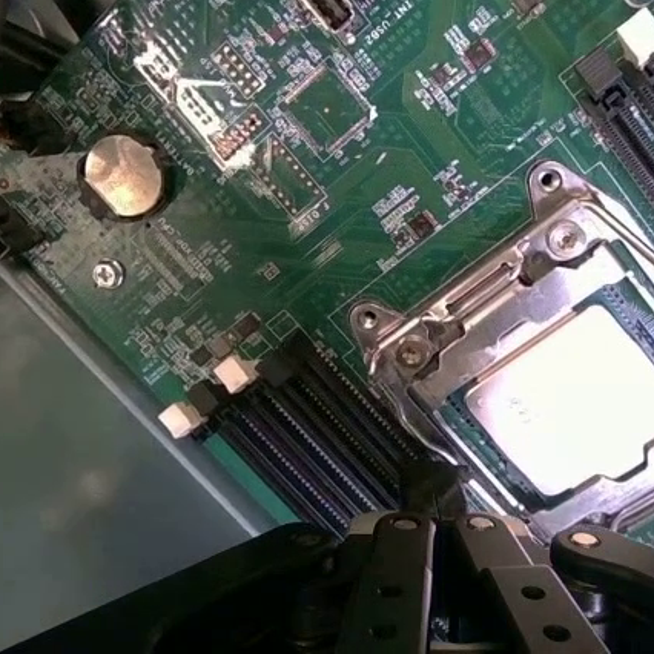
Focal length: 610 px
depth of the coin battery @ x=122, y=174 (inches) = 5.8
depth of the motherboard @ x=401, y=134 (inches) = 5.6
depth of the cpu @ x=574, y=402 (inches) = 5.9
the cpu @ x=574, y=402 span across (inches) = 1.7
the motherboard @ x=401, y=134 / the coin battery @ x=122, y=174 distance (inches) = 2.7
